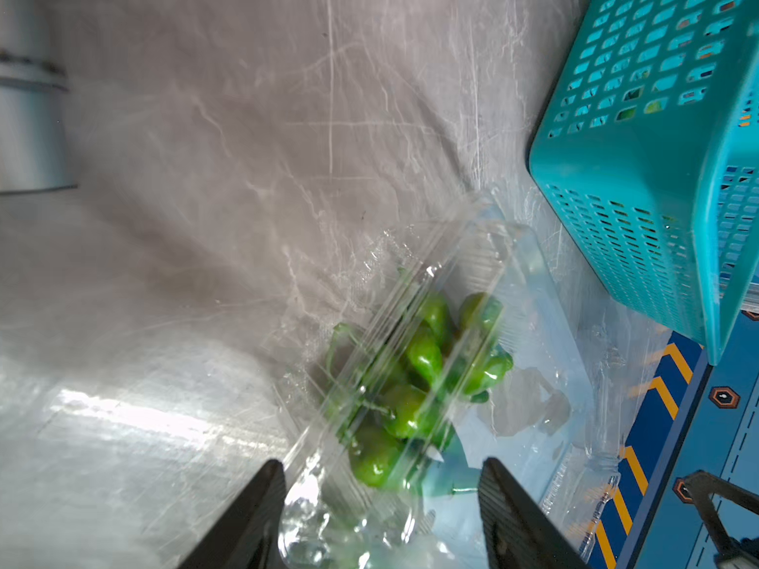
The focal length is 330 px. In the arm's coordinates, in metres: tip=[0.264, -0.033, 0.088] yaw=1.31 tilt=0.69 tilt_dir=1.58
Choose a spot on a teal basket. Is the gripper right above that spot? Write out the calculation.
Teal basket: at (665, 150)
Going straight down, the gripper lands at: (285, 368)
Error right in the picture ≈ 0.147 m
Error up in the picture ≈ 0.088 m
Picture right, in the arm's axes = (cos(yaw), sin(yaw)) = (cos(1.31), sin(1.31)) = (0.258, 0.966)
Picture up, in the arm's axes = (-sin(yaw), cos(yaw)) = (-0.966, 0.258)
Move = error right · picture right + error up · picture up = 0.147 · (0.258, 0.966) + 0.088 · (-0.966, 0.258) = (-0.047, 0.165) m
Goal = tip + move = (0.264, -0.033) + (-0.047, 0.165) = (0.217, 0.132) m
Distance to move = √((-0.047)² + 0.165²) = 0.172 m
Lined up (within 0.02 m)? 0.172 ≥ 0.02, so no
